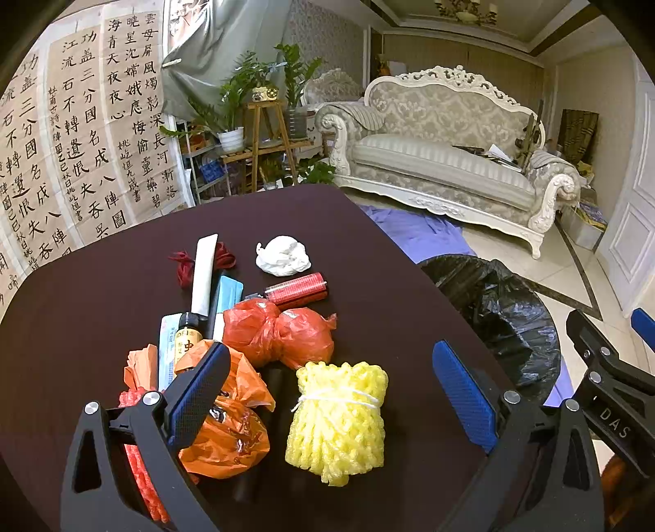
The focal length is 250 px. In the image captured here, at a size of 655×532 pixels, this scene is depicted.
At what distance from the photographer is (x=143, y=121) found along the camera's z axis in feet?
2.359

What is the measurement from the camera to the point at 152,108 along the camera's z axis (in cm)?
72.1

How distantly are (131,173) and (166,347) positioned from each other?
43.29 inches

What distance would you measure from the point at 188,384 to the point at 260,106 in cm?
142.4

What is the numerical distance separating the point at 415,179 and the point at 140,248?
1.559 m

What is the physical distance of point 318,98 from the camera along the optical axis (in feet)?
8.366

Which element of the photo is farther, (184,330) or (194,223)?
(194,223)

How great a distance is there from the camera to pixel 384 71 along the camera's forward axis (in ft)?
11.617

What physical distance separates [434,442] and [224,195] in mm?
1851

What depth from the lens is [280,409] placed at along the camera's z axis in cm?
14.6

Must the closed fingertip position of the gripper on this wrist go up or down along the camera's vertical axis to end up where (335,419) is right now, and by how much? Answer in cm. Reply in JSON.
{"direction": "down", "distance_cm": 3.2}

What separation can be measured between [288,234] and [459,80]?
2.290 meters

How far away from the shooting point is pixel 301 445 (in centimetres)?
10.2

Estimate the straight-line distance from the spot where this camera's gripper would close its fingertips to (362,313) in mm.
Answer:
83

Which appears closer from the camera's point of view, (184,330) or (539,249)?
(184,330)

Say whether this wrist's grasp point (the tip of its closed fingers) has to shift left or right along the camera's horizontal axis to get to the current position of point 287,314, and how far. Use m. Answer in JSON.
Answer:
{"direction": "left", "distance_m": 0.028}

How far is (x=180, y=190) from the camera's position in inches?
42.36

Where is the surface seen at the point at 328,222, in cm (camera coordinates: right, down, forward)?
(-0.3, -7.2, 32.5)

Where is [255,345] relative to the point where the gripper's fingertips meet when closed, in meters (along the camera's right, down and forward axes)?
(-0.047, 0.009, 0.019)

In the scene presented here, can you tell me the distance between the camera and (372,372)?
0.122 m

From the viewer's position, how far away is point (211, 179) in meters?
1.429

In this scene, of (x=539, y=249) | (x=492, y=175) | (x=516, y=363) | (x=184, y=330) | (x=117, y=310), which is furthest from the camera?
(x=539, y=249)

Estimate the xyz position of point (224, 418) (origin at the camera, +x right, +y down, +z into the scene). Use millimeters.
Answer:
(-52, 69, 101)

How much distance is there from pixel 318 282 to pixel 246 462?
5.72 inches

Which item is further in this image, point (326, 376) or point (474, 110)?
point (474, 110)

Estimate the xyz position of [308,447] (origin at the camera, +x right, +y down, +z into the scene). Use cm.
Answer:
(-1.1, 8.2, 10.0)

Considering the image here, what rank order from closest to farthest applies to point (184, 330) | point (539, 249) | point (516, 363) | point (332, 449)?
point (332, 449), point (184, 330), point (516, 363), point (539, 249)
